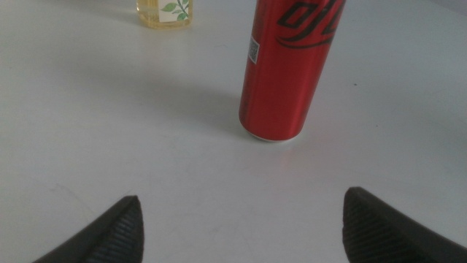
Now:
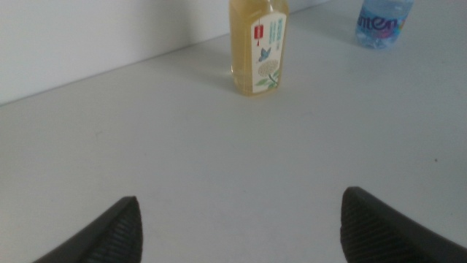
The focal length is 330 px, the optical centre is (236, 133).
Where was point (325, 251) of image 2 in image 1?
[229, 146]
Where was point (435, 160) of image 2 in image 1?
[347, 84]
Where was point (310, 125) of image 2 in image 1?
[221, 53]
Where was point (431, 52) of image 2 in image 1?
[340, 17]
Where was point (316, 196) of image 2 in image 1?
[222, 104]
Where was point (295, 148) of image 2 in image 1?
[203, 68]
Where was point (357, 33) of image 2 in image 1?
out of view
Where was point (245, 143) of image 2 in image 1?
[145, 61]
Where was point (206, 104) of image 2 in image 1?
[104, 30]
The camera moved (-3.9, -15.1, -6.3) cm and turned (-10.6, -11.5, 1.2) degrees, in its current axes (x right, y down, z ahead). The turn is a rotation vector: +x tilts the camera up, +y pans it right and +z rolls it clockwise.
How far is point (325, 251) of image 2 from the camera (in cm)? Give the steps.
Match in image 1: (229, 146)
Lens distortion: small
Without the rotation = (229, 146) rotated by (10.6, 11.5, -1.2) degrees = (296, 84)
Parallax in y = 84 - 251 = -167 px
Pixels from centre = 84 - 133 = -49 px
Depth = (focal length * move down - pixels from centre * move ahead) / parallax = (330 * (-15.1) - (-49) * (-6.3)) / (-167) = (-4983 - 308.7) / (-167) = -5291.7 / (-167) = 31.7 cm
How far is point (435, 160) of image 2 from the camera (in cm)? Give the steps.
Match in image 1: (347, 84)
Lens distortion: small
Without the rotation = (347, 84) rotated by (10.6, 11.5, -1.2) degrees = (434, 7)
Parallax in y = 7 - 160 = -153 px
Pixels from centre = 7 - 133 = -126 px
Depth = (focal length * move down - pixels from centre * move ahead) / parallax = (330 * (-15.1) - (-126) * (-6.3)) / (-153) = (-4983 - 793.8) / (-153) = -5776.8 / (-153) = 37.8 cm
